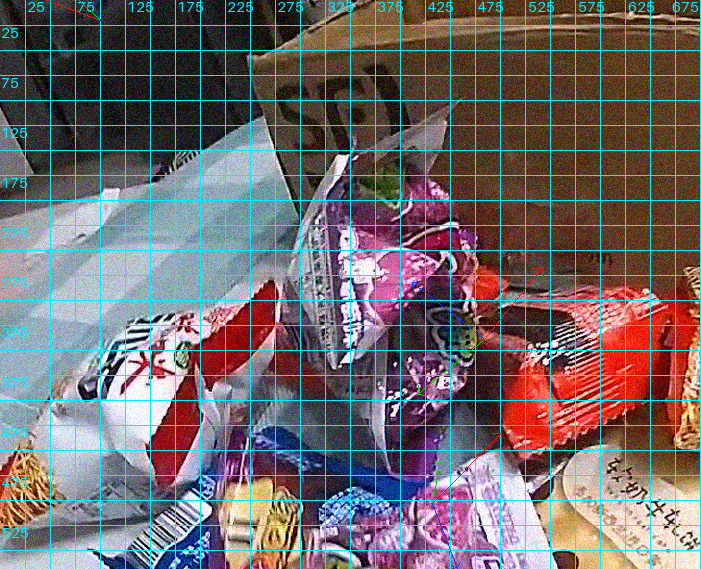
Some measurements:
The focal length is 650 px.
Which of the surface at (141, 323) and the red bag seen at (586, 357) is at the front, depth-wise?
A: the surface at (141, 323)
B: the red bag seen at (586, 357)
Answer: B
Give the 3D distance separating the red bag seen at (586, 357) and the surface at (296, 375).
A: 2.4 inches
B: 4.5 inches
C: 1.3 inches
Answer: B
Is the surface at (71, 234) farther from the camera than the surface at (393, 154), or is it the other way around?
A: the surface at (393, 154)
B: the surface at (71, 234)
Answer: B
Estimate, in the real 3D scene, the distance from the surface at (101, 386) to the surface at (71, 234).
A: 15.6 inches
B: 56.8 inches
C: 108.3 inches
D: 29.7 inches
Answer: D
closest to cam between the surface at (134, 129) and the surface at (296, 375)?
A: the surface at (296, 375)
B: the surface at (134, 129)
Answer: A
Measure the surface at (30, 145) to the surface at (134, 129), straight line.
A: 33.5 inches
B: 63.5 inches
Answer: A
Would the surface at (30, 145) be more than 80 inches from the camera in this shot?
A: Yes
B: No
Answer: A
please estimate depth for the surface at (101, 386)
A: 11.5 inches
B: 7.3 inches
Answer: B
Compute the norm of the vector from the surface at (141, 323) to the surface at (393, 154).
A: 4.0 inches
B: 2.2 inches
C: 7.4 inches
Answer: A
